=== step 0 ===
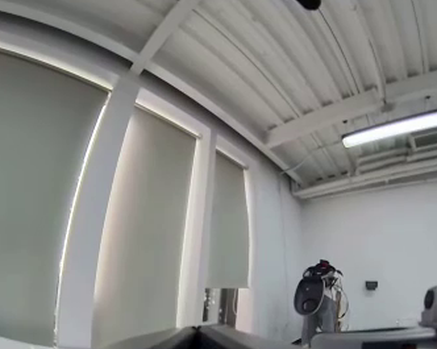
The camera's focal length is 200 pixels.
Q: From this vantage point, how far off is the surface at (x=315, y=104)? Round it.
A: approximately 2.1 m
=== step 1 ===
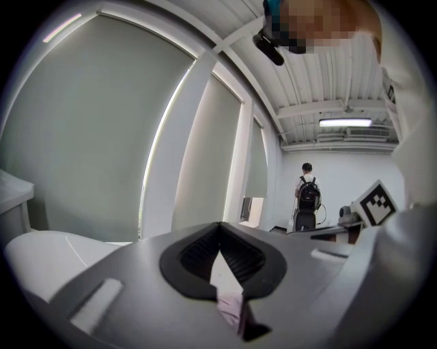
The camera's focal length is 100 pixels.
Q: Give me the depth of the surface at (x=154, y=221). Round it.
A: approximately 0.6 m
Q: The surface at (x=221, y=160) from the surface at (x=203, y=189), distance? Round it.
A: approximately 0.4 m
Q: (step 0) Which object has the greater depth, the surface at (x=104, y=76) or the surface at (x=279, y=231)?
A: the surface at (x=279, y=231)
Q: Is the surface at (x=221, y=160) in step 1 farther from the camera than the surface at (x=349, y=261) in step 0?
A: no
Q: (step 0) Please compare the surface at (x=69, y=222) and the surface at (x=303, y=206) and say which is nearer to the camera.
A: the surface at (x=69, y=222)
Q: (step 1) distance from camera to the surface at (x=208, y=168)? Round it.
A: approximately 1.1 m
